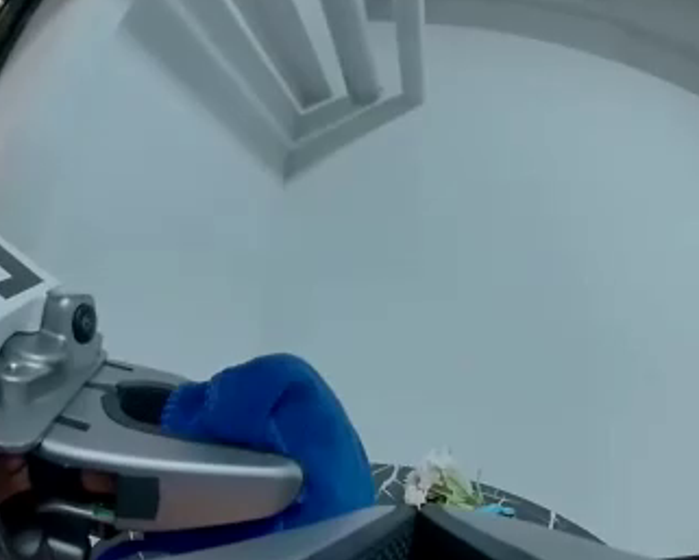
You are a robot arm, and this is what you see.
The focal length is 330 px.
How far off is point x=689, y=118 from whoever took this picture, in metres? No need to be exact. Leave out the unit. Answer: 1.06
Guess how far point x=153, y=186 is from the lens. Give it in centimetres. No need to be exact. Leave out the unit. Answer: 85
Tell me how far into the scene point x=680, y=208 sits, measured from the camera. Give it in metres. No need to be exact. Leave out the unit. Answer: 0.99
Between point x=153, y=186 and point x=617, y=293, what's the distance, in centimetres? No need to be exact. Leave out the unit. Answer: 153
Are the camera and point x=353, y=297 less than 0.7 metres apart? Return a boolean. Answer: False
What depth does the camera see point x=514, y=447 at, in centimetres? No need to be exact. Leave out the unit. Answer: 92
